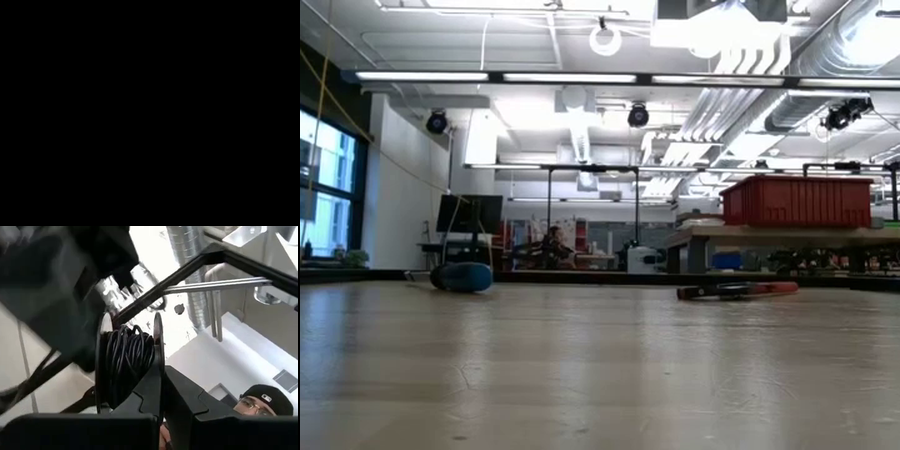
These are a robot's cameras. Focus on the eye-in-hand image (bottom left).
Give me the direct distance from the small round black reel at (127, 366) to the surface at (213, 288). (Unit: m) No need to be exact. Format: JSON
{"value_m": 0.6}

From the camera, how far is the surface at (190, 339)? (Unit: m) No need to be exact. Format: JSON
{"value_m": 3.9}

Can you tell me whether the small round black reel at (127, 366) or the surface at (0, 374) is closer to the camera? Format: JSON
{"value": "small round black reel at (127, 366)"}

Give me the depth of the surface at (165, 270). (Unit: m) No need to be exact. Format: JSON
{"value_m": 3.6}

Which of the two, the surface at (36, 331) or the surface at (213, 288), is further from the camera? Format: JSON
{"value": "surface at (213, 288)"}

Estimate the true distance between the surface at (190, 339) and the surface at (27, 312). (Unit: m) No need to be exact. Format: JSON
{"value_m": 3.9}

